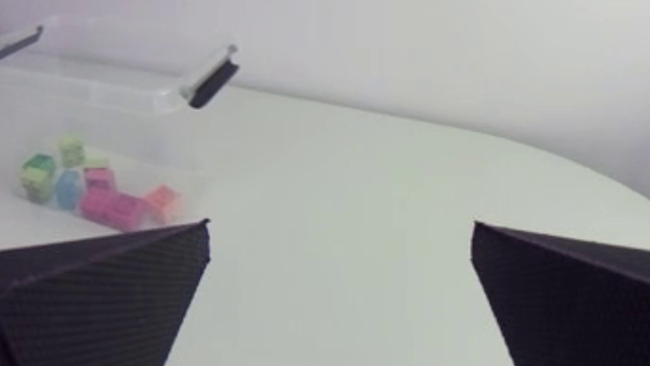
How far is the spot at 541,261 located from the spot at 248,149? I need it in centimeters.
A straight line from the spot at 541,261 to the spot at 248,149 would be 53.4 cm long.
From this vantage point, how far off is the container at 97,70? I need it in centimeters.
The range from the camera to the container at 97,70 is 47.8 cm.
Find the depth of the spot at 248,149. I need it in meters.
From where the picture was taken, the spot at 248,149 is about 0.583 m away.
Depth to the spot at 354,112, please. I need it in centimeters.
From the lens, the spot at 354,112 is about 71.5 cm away.
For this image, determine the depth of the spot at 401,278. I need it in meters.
The distance between the lens and the spot at 401,278 is 0.418 m.
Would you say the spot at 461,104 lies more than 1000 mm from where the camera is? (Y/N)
N
